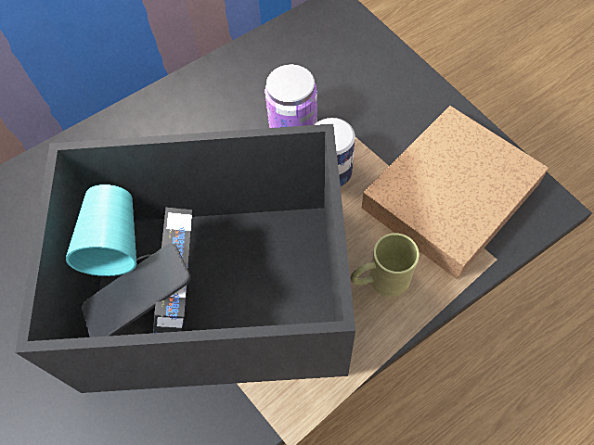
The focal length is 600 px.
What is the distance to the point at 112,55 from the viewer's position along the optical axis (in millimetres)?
1064

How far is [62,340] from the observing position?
0.704 m

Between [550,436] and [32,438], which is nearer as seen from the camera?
[32,438]

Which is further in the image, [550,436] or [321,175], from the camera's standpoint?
[550,436]

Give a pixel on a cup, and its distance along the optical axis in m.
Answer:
(104, 231), 0.755 m

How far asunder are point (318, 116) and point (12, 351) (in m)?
0.656

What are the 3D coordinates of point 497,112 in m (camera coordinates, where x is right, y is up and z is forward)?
(0.723, 0.398, 2.175)

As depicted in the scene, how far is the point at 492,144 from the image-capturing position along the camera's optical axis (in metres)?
1.012

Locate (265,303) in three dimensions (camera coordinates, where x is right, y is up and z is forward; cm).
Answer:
(-4.9, -12.8, 94.6)

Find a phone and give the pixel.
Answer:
(135, 292)

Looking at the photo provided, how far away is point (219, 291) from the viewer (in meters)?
0.959

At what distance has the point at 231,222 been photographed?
101.7 cm

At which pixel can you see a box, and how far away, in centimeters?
(453, 189), 97.3 centimeters

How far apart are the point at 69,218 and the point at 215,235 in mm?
243

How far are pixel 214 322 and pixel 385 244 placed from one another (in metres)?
0.291

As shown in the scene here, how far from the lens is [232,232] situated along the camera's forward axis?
1008 millimetres

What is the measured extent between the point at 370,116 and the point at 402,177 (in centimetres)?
18.1

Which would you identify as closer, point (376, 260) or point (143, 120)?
point (376, 260)

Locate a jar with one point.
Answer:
[290, 97]

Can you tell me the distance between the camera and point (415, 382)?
1.735 meters

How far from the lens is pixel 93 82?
1.084 meters
